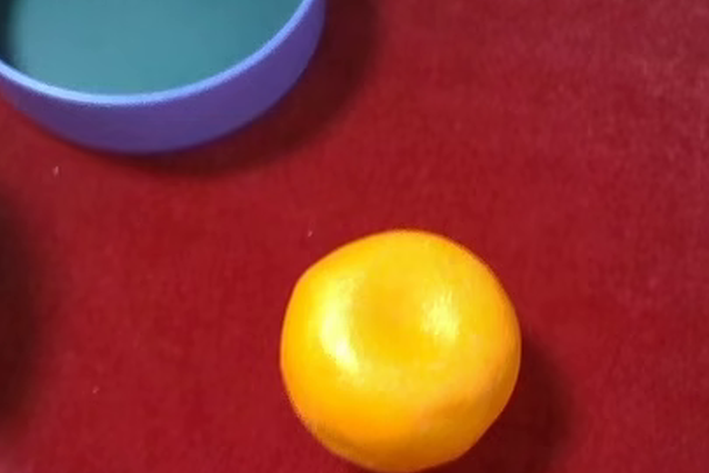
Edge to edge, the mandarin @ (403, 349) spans 7.3 centimeters.
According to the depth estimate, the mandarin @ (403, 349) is 30.5 centimeters from the camera.
